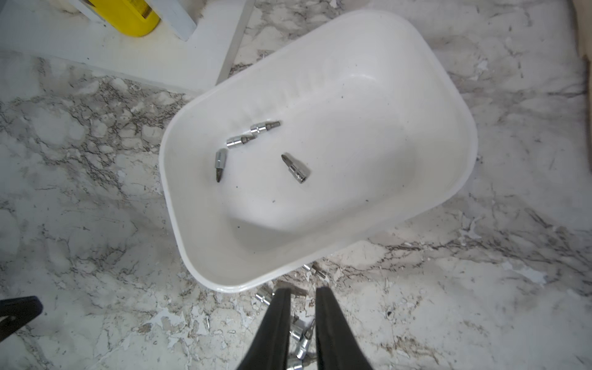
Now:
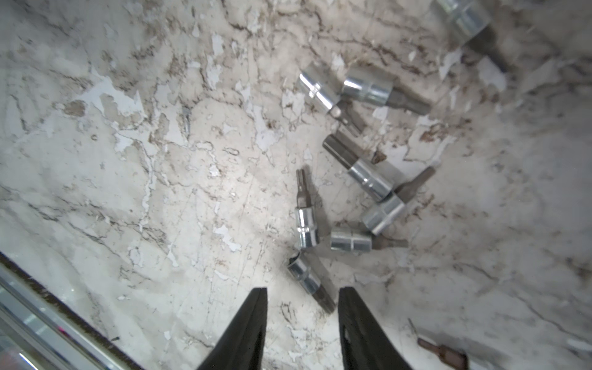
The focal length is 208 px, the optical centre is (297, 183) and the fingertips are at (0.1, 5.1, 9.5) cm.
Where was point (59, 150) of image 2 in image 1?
[131, 356]
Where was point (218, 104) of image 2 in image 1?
[223, 309]
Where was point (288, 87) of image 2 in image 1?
[252, 295]
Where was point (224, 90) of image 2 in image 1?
[225, 302]
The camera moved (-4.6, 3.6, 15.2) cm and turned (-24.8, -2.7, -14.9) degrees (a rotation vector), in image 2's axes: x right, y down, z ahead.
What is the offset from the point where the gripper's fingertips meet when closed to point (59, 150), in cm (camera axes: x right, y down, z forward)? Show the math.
In image 1: (131, 356)
Lens distortion: small
Without the rotation = (131, 356) rotated by (24.8, 2.7, 14.9) degrees = (152, 202)
Shift in x = 152 - 59 = 93 px
Pixels from centre = 152 - 297 = -145 px
Depth = (focal length · move right - pixels from centre · move ahead) / shift = (208 · (-4.6) - (-145) · 15.2) / 93 = (-956.8 - (-2204)) / 93 = 1247.2 / 93 = 13.4 cm
Right of the camera = (x - centre x) · depth / focal length = (59 - 297) · 13.4 / 208 = -15.3 cm
Down from the camera = (y - centre y) · depth / focal length = (150 - 183) · 13.4 / 208 = -2.1 cm
Offset = (right, down, depth) - fingertips = (-15.3, -2.1, 13.4) - (0.1, 5.1, 9.5) = (-15.4, -7.2, 3.9) cm
Between the fingers? no
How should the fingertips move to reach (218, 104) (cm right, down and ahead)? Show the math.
In image 1: (223, 309)
Lens distortion: small, but non-square pixels can throw off triangulation
Estimated depth ≈ 10.3 cm
Right of the camera ≈ -3.9 cm
Down from the camera ≈ -3.7 cm
Offset = (right, down, depth) - fingertips = (-3.9, -3.7, 10.3) - (0.1, 5.1, 9.5) = (-4.0, -8.8, 0.8) cm
Between the fingers? no
